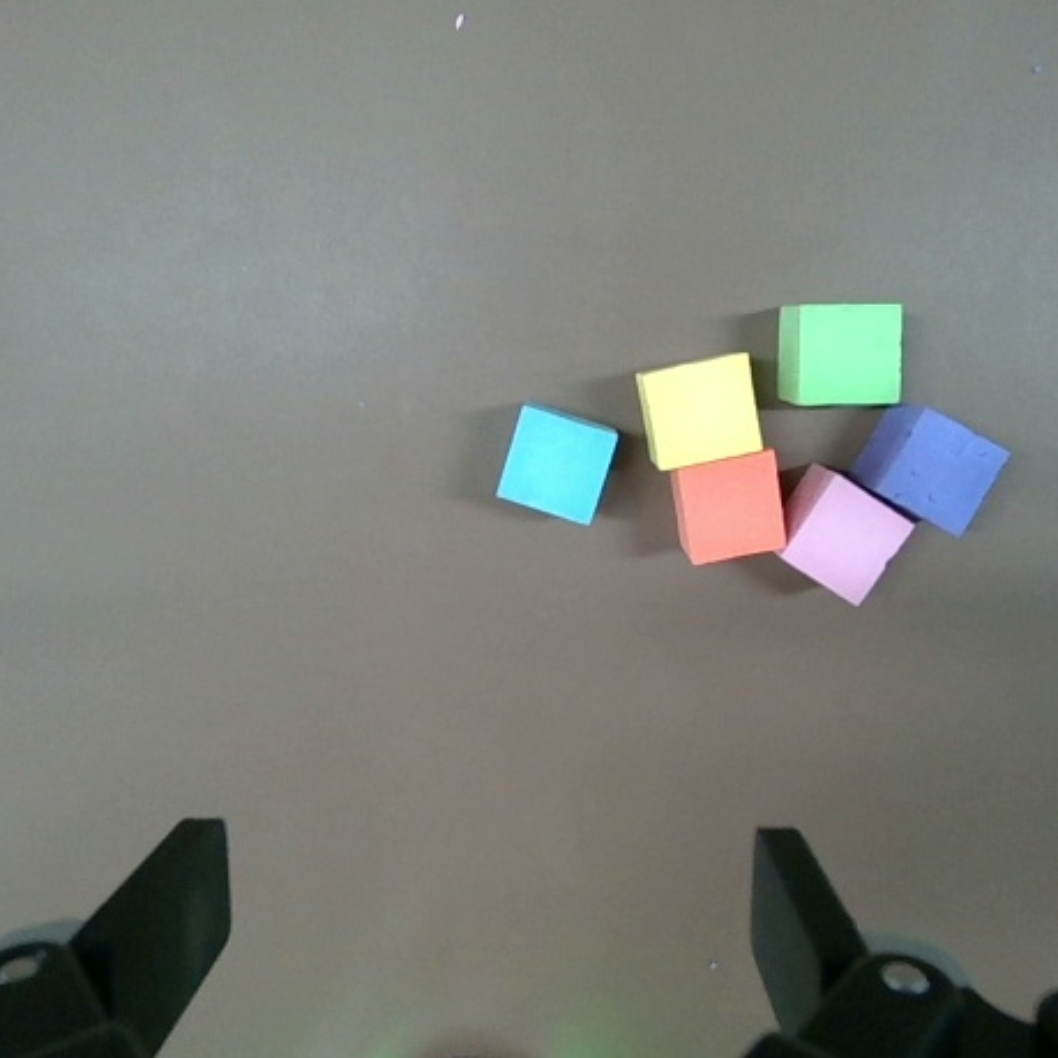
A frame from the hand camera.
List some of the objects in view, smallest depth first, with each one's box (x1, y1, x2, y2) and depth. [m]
- green cube: [779, 304, 901, 406]; 0.532 m
- yellow cube: [636, 353, 763, 470]; 0.541 m
- light blue cube: [851, 406, 1010, 537]; 0.543 m
- light blue cube: [496, 403, 620, 526]; 0.549 m
- orange cube: [671, 449, 786, 565]; 0.552 m
- pink cube: [779, 466, 913, 606]; 0.553 m

